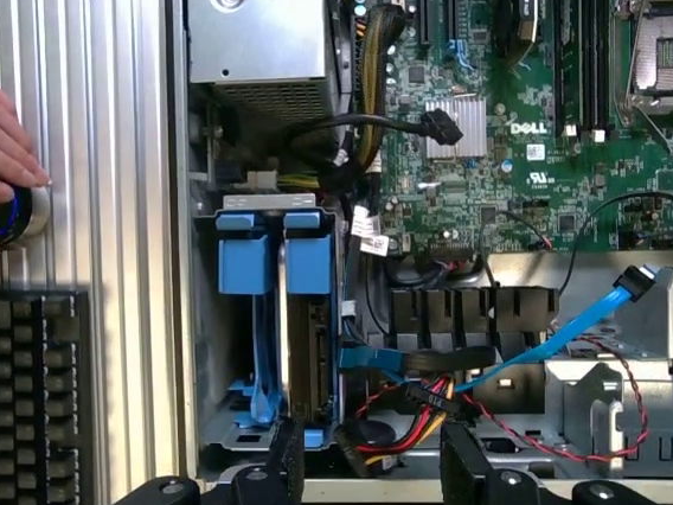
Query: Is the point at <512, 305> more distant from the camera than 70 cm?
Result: no
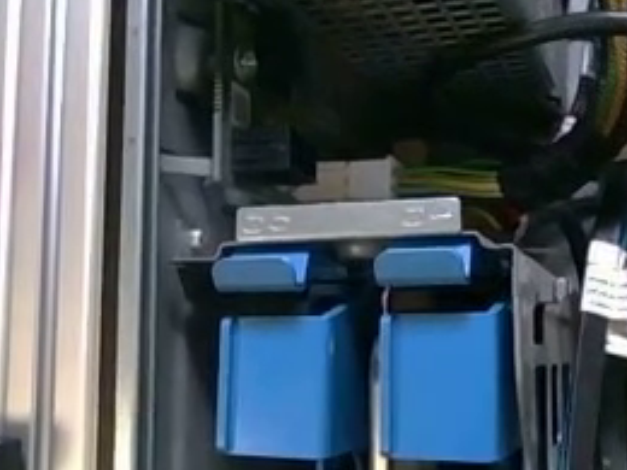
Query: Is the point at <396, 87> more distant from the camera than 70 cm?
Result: no
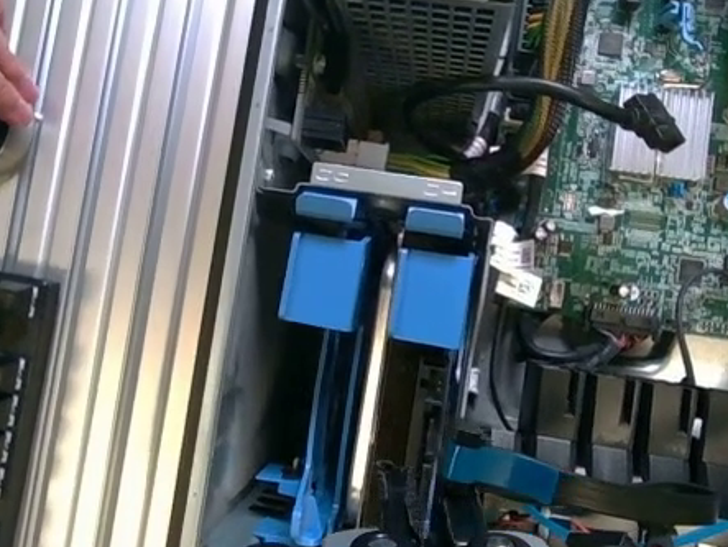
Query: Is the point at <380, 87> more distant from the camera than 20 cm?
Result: yes
